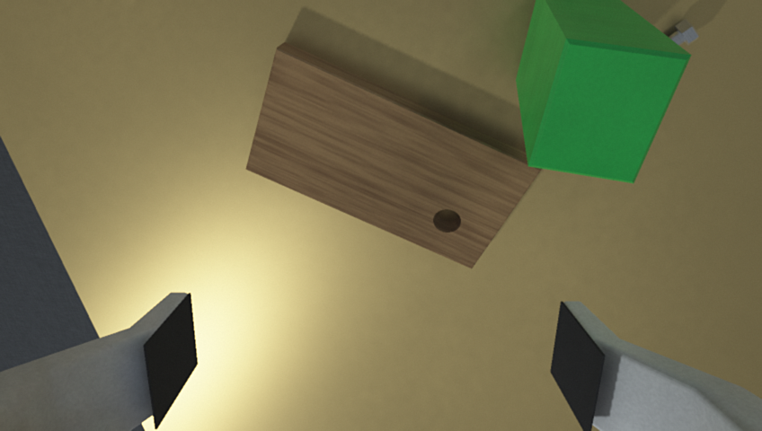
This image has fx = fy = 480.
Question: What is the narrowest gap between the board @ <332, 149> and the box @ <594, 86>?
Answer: 21 millimetres

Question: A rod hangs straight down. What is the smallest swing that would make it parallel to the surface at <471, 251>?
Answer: 90 degrees

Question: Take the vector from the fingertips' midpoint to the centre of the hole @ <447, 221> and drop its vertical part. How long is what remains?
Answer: 17 millimetres

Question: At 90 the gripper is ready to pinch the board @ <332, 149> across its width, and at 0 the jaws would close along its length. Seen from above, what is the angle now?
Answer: 20 degrees

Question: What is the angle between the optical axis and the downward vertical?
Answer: 35 degrees

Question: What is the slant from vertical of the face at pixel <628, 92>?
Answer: 90 degrees

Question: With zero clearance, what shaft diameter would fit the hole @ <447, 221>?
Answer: 10 millimetres

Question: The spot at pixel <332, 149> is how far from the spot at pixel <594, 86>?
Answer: 98 millimetres

